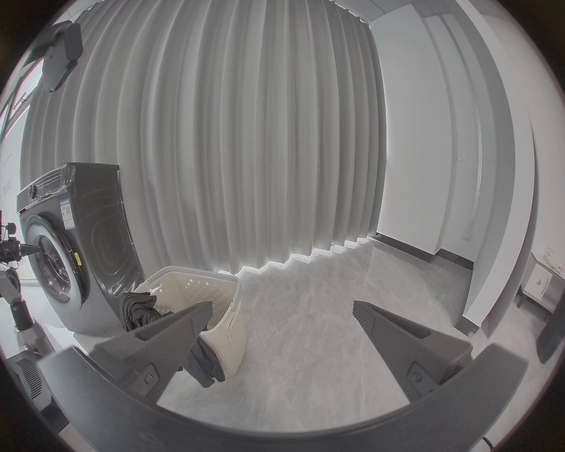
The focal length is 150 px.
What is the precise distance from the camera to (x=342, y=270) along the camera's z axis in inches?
44.77

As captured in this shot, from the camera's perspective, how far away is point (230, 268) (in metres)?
1.04

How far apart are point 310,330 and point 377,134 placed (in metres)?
1.81

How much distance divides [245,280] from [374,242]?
148.1 cm

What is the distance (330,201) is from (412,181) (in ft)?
2.99

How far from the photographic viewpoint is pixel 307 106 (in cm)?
93.7

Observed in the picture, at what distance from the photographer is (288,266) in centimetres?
121.9

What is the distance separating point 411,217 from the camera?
4.146 feet

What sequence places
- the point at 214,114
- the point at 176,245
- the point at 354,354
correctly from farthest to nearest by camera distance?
the point at 176,245
the point at 214,114
the point at 354,354

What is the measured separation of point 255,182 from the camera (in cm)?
93.8

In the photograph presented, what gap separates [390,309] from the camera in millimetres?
714

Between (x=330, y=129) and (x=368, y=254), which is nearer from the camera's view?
(x=330, y=129)

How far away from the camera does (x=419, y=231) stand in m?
1.20

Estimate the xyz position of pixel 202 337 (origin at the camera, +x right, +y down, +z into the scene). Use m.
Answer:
(-0.194, 0.271, 0.293)

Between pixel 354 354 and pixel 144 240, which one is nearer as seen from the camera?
pixel 354 354

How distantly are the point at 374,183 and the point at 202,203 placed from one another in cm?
161.0

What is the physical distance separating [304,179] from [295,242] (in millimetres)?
515

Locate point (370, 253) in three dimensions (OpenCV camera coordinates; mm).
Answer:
(871, 276, 1389)

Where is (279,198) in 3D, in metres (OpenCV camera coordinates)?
(-0.019, -0.193, 1.052)

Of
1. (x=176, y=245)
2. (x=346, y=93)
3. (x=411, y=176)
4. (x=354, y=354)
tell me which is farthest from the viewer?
(x=411, y=176)

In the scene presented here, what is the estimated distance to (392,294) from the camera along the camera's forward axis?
0.83 m

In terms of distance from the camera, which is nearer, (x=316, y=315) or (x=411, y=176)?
(x=316, y=315)

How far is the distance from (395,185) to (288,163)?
1.24 meters
